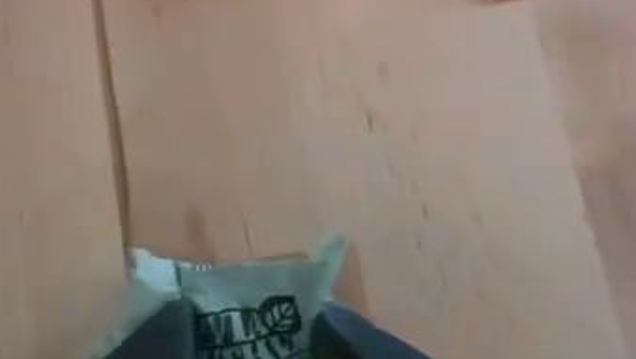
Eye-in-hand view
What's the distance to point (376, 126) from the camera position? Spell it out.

twelve centimetres

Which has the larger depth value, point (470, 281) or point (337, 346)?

point (470, 281)

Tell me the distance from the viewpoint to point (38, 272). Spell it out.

ten centimetres

